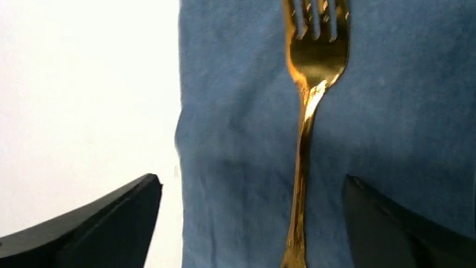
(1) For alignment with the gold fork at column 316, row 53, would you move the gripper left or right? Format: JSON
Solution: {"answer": "right"}
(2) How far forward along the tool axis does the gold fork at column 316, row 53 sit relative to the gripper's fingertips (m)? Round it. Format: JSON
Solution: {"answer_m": 0.03}
